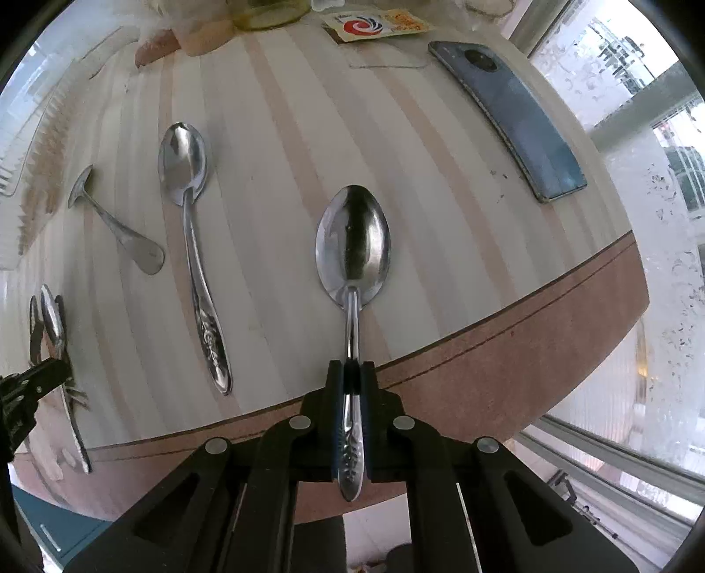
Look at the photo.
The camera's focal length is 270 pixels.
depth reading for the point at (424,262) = 12.4 centimeters
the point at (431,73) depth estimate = 13.3 centimeters
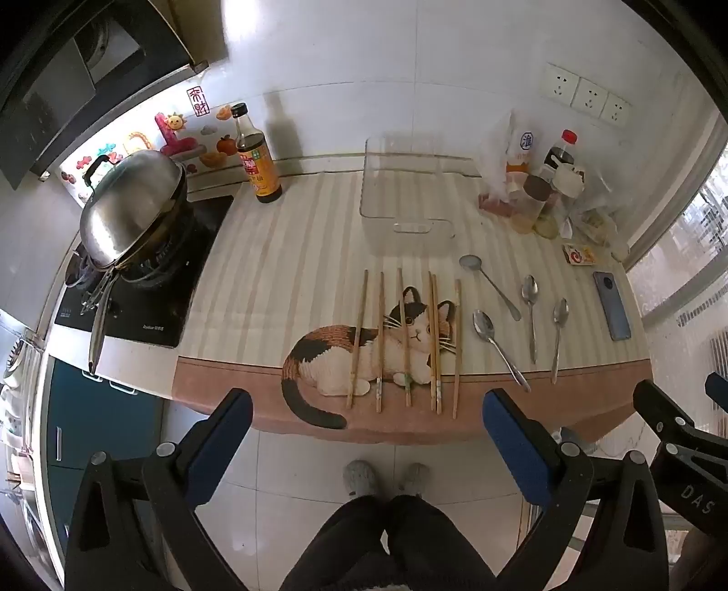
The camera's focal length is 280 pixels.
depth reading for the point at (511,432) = 8.2 centimeters
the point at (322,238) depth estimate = 51.1 centimeters
